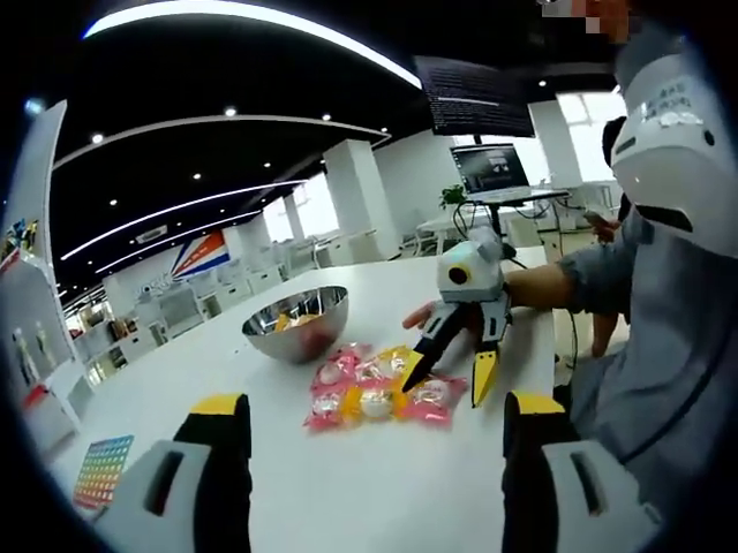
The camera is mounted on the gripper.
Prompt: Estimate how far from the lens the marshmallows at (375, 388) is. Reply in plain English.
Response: The marshmallows at (375, 388) are at a depth of 265 mm.

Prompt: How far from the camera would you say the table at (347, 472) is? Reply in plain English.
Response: The photo places the table at (347, 472) at a depth of 171 mm.

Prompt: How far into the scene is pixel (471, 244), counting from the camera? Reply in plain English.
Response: The depth of pixel (471, 244) is 271 mm.

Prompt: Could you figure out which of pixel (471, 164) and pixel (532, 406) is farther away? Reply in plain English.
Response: In this photo, of pixel (471, 164) and pixel (532, 406), the more distant one is pixel (471, 164).

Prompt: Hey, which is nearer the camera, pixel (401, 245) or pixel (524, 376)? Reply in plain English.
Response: For pixel (401, 245) versus pixel (524, 376), closer to the camera is pixel (524, 376).

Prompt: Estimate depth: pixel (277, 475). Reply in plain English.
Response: Measured from the camera, pixel (277, 475) is 171 mm away.

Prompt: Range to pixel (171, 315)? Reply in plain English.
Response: The photo places pixel (171, 315) at a depth of 1587 mm.

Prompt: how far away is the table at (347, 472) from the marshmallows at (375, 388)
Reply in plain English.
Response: Measured in 3D, the distance from the marshmallows at (375, 388) to the table at (347, 472) is 110 mm.

